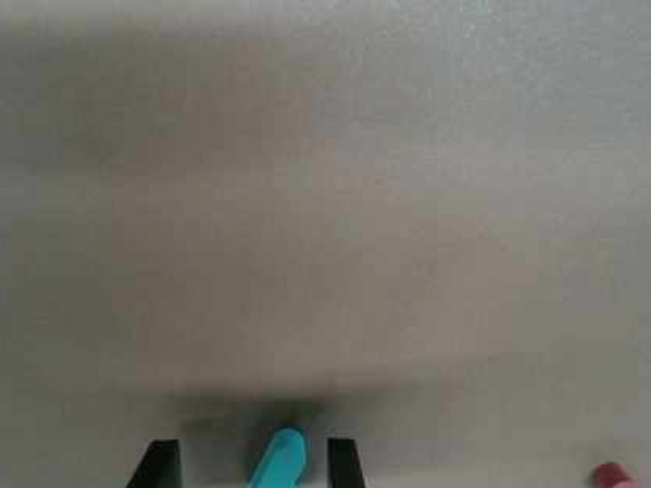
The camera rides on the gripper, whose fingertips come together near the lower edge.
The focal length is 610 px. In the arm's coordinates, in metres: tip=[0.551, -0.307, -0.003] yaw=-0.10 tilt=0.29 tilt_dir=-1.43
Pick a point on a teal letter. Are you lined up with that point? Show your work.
Teal letter: at (278, 479)
Going straight down, the gripper lands at: (253, 475)
Error right in the image ~ 0.007 m
Error up in the image ~ 0.004 m
Image right, in the arm's axes = (cos(yaw), sin(yaw)) = (cos(-0.10), sin(-0.10)) = (0.995, -0.100)
Image up, in the arm's axes = (-sin(yaw), cos(yaw)) = (0.100, 0.995)
Move = error right * image right + error up * image up = 0.007 * (0.995, -0.100) + 0.004 * (0.100, 0.995) = (0.007, 0.003) m
Target = tip + move = (0.551, -0.307) + (0.007, 0.003) = (0.558, -0.304) m
Distance to move = sqrt(0.007**2 + 0.003**2) = 0.008 m
Lined up (within 0.02 m)? 0.008 < 0.02, so yes
